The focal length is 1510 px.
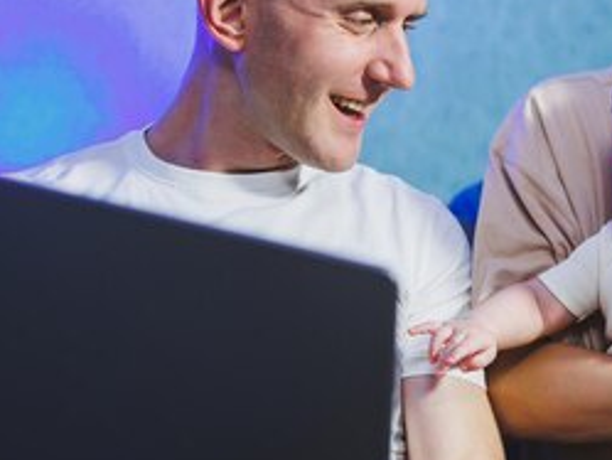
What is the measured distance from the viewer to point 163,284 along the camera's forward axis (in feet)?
3.37

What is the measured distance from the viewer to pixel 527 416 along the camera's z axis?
1.57 m

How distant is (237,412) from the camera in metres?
1.01

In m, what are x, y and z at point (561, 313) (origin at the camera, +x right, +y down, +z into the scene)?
(0.27, 0.09, 1.58)

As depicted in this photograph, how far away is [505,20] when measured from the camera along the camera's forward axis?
7.88ft

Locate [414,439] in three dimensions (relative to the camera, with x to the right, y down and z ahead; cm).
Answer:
(11, 21, 151)

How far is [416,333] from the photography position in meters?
1.54

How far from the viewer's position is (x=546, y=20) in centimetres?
245

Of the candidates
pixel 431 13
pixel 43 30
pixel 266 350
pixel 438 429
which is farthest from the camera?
pixel 431 13

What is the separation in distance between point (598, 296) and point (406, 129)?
2.54 ft

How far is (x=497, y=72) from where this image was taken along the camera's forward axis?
2399 millimetres

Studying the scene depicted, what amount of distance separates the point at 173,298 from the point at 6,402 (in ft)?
0.55

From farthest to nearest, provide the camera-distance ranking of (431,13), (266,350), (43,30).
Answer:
(431,13) > (43,30) > (266,350)

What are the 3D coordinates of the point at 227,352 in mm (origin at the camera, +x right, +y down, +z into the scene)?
(-52, 81, 1005)

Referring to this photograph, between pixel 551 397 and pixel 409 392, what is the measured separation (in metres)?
0.15

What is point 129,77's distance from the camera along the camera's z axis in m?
2.03

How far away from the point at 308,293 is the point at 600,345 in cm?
74

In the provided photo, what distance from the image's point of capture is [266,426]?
1000mm

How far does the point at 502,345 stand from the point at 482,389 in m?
0.05

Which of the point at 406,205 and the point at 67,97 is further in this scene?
the point at 67,97

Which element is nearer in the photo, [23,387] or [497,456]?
[23,387]

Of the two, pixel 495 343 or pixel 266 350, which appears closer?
pixel 266 350

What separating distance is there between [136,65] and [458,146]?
0.58 meters
